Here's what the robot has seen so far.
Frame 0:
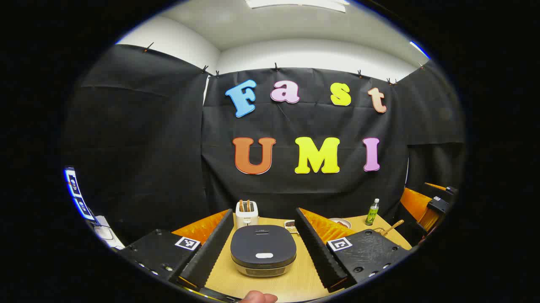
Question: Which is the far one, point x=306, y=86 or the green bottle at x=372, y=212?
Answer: Point x=306, y=86 is further.

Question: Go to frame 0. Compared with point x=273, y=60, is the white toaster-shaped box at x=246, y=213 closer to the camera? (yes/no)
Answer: Yes.

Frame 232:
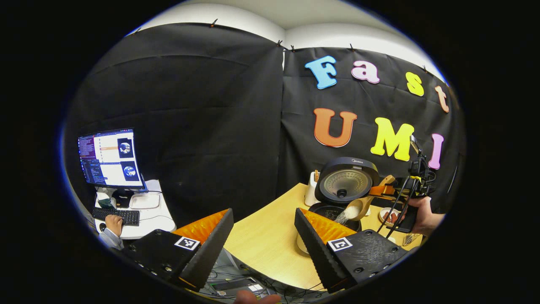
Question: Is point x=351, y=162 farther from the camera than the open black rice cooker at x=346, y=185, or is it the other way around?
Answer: That's the open black rice cooker at x=346, y=185.

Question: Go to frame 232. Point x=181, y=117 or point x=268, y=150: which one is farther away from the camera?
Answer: It's point x=268, y=150.

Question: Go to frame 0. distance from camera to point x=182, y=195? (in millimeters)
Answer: That's 745 millimeters.

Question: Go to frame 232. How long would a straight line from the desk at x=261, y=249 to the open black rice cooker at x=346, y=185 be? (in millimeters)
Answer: Roughly 395 millimeters in a straight line.

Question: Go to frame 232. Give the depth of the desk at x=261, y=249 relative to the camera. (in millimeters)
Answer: Somewhere near 359 millimeters.

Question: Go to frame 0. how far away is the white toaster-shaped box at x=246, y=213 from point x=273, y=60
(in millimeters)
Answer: Best guess: 1451 millimeters.

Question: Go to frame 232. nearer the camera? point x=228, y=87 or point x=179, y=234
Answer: The nearer one is point x=179, y=234.

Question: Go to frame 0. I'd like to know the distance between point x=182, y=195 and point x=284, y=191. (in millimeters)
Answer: Somewhere around 713 millimeters.

